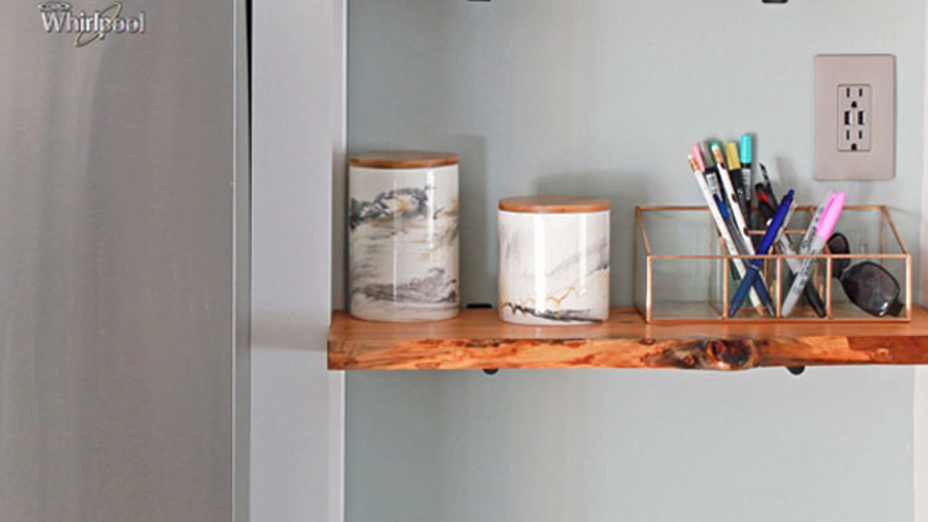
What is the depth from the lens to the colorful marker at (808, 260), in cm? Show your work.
Edges: (840, 190), (781, 316)
Actual size parallel to the image plane ≈ 14.4 cm
Size in the image = √((840 − 781)² + (316 − 190)²) = 139 px
Focal length ≈ 1460 px
Depth = focal length × actual size / size in the image = 1460 × 14.4 / 139 = 151.3 cm
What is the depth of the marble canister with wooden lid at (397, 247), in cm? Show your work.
Edges: (403, 152), (403, 321)
Actual size parallel to the image plane ≈ 17.4 cm
Size in the image = 321 − 152 = 169 px
Depth = focal length × actual size / size in the image = 1460 × 17.4 / 169 = 150.3 cm
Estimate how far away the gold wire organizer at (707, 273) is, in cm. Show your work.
Edges: (632, 263), (913, 263)
Actual size parallel to the image plane ≈ 31.0 cm
Size in the image = 913 − 632 = 281 px
Depth = focal length × actual size / size in the image = 1460 × 31.0 / 281 = 161.1 cm
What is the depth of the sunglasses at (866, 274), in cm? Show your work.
Edges: (827, 250), (902, 308)
Actual size parallel to the image plane ≈ 9.9 cm
Size in the image = √((902 − 827)² + (308 − 250)²) = 95 px
Depth = focal length × actual size / size in the image = 1460 × 9.9 / 95 = 152.1 cm
